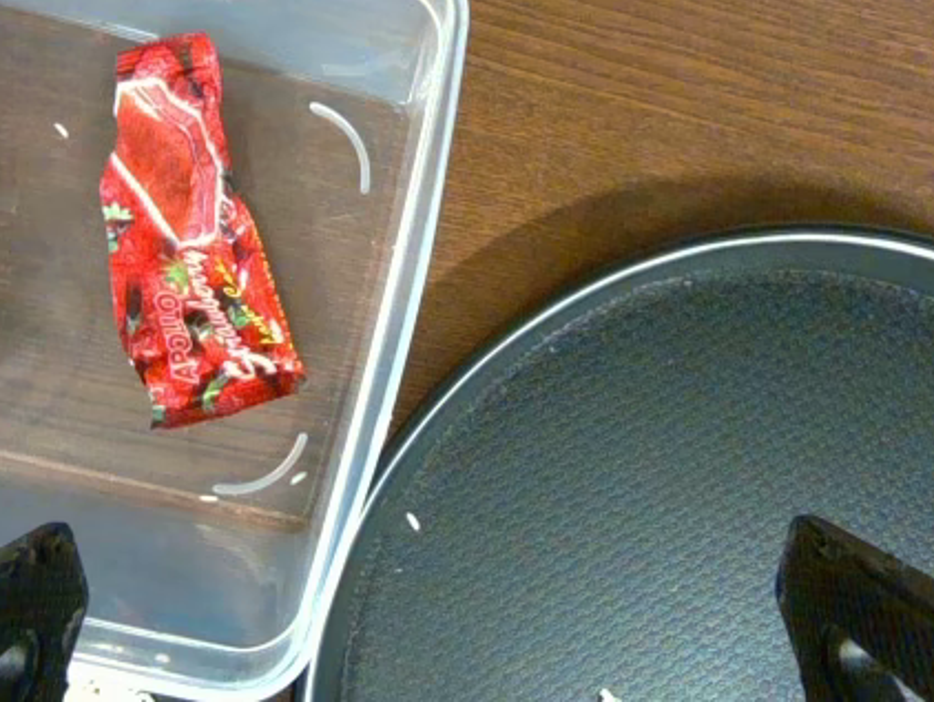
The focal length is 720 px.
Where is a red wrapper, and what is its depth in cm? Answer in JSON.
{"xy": [202, 324], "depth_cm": 25.1}
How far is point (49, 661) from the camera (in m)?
0.087
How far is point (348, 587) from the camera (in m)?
0.255
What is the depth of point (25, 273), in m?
0.262
